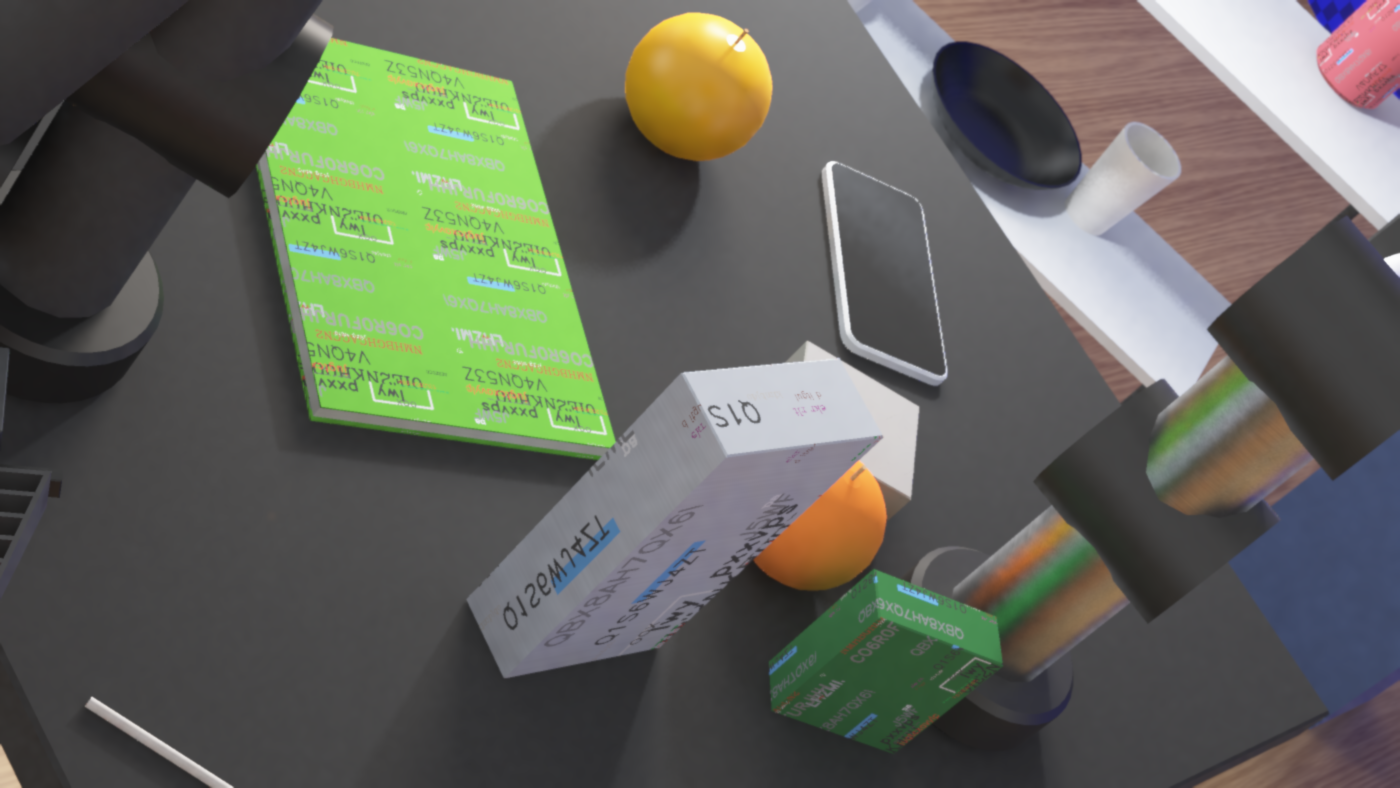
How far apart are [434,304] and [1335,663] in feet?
6.524

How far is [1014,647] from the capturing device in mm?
1214

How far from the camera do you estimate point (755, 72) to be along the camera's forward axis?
135.5 centimetres

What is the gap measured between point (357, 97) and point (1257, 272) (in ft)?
8.280

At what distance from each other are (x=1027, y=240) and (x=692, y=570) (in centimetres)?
119.7

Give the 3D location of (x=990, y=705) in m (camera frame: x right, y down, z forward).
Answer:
(0.142, 0.153, 1.216)

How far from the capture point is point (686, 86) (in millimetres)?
1338

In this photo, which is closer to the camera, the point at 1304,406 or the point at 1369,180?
the point at 1304,406

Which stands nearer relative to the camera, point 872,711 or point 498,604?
point 498,604

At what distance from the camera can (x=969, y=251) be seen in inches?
59.40

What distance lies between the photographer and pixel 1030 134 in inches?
91.13

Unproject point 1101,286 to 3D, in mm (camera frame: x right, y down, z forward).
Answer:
(364, -97, 2248)

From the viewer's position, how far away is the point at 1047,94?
232.2 centimetres

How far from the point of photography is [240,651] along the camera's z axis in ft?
3.344

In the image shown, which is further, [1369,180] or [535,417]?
[1369,180]

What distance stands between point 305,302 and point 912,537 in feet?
1.181

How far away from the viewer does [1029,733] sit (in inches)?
48.84
